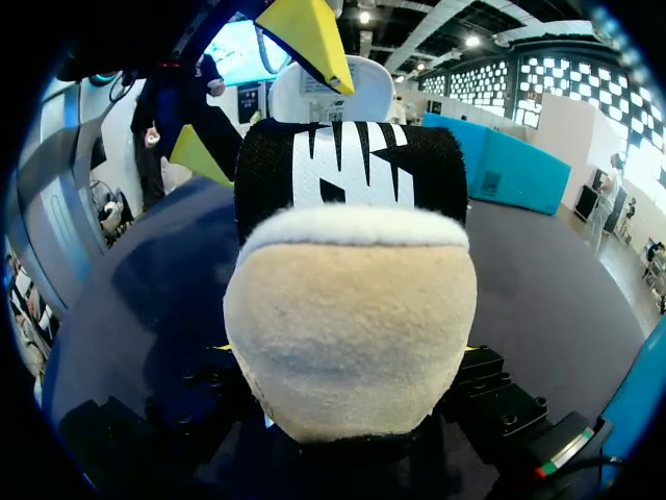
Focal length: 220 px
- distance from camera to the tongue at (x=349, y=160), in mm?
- I'd say 52 mm.
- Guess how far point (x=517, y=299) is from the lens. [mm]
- Somewhere near 170 mm.
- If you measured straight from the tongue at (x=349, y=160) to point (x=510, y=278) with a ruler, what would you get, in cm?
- Close to 23.4 cm.
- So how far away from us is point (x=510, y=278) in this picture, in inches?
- Close to 7.6 in.
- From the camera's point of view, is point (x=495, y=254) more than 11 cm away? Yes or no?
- Yes
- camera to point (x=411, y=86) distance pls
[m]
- Estimated at 5.018 m.
